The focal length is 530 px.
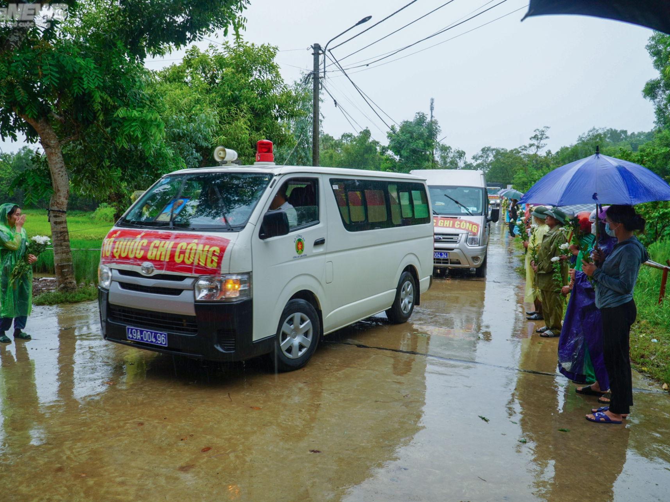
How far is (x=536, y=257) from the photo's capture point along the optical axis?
290 inches

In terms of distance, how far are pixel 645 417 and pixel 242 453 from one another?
3462 mm

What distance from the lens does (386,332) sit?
7333mm

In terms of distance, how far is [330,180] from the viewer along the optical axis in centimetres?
600

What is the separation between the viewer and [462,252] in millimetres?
11917

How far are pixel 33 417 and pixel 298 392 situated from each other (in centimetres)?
216

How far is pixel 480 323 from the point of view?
7.94 meters

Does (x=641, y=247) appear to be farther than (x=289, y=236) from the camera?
No

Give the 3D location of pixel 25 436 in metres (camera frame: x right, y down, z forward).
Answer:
(-2.25, 1.35, 3.83)

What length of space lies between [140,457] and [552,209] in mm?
5752

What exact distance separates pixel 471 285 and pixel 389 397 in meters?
7.04

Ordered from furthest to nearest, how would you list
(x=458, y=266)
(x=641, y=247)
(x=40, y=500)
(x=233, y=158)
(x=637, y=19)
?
(x=458, y=266)
(x=233, y=158)
(x=641, y=247)
(x=40, y=500)
(x=637, y=19)

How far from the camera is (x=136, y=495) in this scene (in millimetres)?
3098

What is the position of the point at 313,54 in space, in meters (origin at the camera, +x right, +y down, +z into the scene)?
(-0.74, -6.81, 18.31)

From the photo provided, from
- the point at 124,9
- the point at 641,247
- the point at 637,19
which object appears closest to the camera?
the point at 637,19

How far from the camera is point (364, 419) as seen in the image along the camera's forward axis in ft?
14.2

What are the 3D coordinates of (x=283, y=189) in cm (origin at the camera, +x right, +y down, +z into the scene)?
(-52, -63, 538)

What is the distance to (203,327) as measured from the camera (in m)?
4.63

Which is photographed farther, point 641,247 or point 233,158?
point 233,158

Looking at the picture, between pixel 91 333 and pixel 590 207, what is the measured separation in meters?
6.91

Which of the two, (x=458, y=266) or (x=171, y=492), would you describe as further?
(x=458, y=266)

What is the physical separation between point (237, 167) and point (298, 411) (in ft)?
8.73

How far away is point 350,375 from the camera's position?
5.42 m
